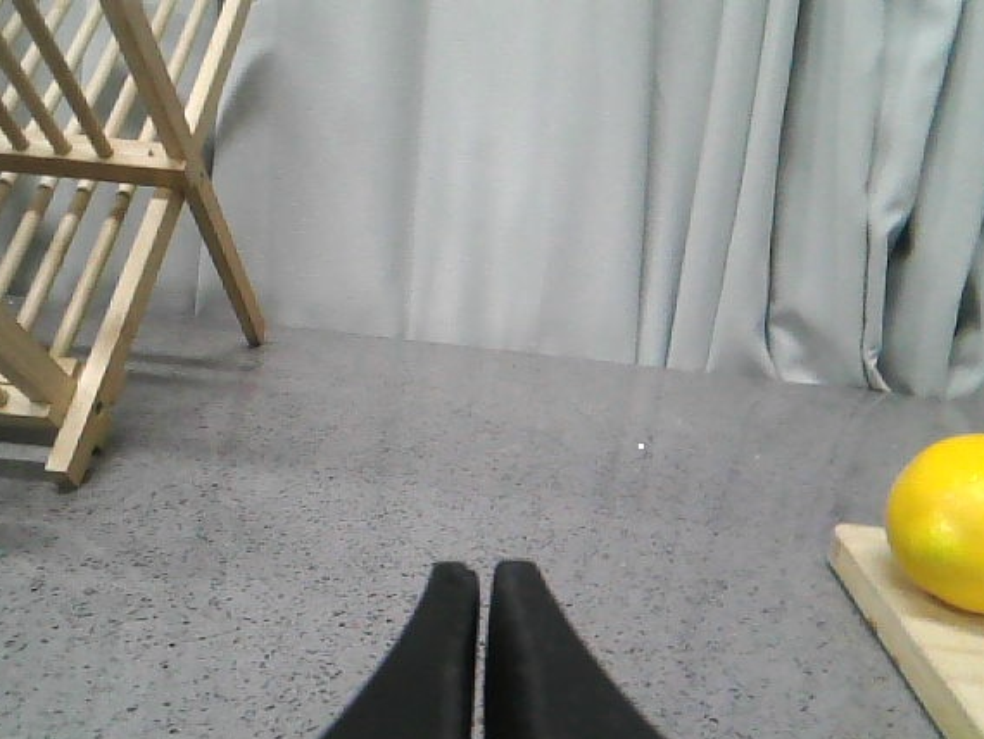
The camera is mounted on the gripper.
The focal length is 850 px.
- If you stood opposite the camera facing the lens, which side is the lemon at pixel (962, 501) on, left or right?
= left
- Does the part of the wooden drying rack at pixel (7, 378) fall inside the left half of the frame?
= yes
